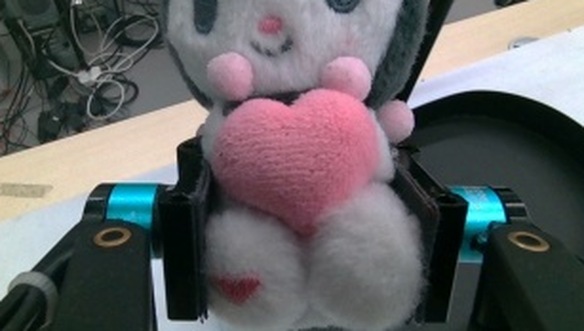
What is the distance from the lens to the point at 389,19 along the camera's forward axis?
67mm

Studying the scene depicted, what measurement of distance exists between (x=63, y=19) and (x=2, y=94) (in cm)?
31.3

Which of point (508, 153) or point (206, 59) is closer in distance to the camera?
point (206, 59)

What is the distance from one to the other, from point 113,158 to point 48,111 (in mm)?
1001

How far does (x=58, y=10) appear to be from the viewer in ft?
3.773

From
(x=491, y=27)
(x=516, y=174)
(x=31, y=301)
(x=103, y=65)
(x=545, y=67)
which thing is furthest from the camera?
(x=103, y=65)

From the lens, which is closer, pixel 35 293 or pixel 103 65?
pixel 35 293

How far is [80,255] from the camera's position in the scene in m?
0.063

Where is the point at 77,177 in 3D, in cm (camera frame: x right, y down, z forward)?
(-18.1, 1.1, 33.3)

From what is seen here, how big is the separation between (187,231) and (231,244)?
0.40 inches

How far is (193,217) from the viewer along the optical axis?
0.071 metres

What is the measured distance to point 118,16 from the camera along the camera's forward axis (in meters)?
1.444

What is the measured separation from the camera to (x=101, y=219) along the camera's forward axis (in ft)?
0.252

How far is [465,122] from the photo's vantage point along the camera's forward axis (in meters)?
0.371

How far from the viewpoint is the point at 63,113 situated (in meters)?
1.156

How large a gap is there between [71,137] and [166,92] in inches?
38.49

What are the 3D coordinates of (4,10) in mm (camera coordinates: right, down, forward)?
(-821, -443, 1081)

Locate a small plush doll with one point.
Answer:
(299, 111)
